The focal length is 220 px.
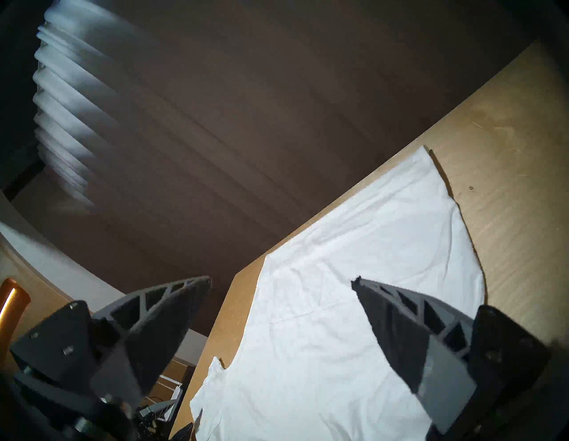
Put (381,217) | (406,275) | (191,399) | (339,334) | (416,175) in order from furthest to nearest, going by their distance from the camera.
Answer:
(191,399), (381,217), (416,175), (339,334), (406,275)

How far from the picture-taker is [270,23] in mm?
669

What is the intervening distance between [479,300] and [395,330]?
15.3 cm

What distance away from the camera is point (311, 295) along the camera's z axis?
14.55 inches

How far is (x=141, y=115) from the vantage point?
1079 millimetres

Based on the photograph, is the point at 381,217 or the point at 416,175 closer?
the point at 416,175

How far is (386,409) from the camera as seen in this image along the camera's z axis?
155 millimetres

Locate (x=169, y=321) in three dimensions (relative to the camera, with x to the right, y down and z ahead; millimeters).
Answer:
(-40, 37, 73)

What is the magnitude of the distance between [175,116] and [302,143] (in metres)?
0.663

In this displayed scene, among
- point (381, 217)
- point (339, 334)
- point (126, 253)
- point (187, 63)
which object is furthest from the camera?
point (126, 253)

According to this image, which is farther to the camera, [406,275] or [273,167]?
[273,167]

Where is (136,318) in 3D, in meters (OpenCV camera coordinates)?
(-0.052, 0.036, 0.071)

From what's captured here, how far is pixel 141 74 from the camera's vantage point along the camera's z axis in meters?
0.913

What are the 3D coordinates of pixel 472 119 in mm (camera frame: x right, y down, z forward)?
(287, -149, 270)

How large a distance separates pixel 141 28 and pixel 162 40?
5.38 inches

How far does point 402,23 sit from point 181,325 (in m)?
0.942

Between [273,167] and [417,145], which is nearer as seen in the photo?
[417,145]

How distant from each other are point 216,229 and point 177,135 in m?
0.706

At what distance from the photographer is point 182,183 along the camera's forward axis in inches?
53.09

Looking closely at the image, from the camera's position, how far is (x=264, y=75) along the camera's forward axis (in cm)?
80.8

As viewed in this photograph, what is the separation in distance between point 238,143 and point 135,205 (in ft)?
3.821

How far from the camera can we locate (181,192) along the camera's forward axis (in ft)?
4.610

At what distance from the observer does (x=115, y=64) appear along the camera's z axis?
0.892m
